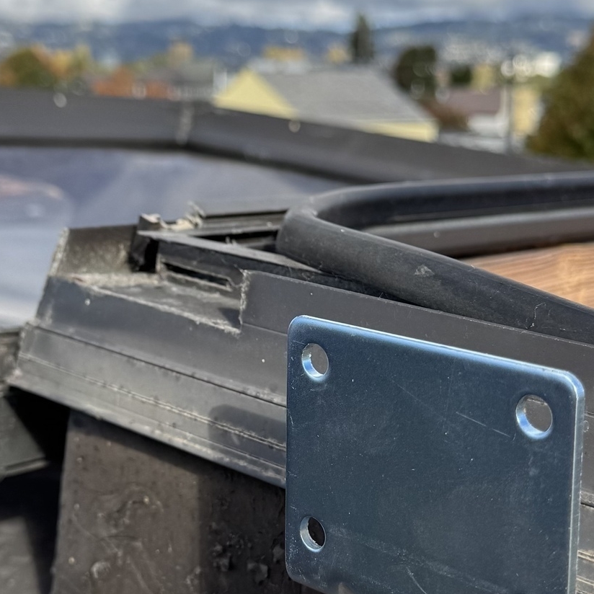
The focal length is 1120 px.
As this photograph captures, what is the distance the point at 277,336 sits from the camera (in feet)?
4.38

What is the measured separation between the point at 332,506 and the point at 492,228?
36.4 inches

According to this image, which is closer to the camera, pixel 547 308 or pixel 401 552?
pixel 401 552

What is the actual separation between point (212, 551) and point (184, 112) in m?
3.11

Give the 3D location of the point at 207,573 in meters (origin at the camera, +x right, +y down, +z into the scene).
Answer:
(-0.12, 0.37, 1.50)

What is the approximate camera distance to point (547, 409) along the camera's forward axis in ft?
2.81

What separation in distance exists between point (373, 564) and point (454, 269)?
1.21 ft

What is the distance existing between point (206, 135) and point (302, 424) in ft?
10.6

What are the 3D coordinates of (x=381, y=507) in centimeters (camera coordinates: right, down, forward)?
(7, 19, 99)

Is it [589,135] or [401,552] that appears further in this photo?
[589,135]

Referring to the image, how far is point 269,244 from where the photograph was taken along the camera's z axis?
5.59 ft

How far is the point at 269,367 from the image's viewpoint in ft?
4.38

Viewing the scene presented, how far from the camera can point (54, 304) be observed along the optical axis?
5.38 feet

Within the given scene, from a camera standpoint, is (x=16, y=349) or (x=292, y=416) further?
(x=16, y=349)

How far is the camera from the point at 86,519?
1.68m

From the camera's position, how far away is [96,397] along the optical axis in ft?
5.09

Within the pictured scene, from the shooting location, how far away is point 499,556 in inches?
35.8

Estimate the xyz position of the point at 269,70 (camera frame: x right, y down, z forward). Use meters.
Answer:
(-1.41, -11.41, 56.46)

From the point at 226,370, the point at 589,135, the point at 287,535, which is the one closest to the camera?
the point at 287,535

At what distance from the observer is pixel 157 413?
57.8 inches

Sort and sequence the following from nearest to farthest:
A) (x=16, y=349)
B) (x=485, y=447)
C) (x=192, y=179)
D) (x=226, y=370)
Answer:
(x=485, y=447), (x=226, y=370), (x=16, y=349), (x=192, y=179)

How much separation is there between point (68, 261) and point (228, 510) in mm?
459

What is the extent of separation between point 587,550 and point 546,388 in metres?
0.27
